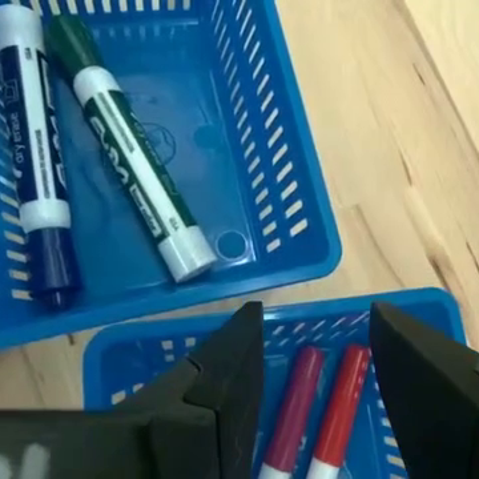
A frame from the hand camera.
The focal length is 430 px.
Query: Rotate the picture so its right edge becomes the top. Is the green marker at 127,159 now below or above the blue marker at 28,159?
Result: Above.
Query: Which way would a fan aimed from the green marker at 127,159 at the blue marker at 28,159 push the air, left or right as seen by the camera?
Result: Left.
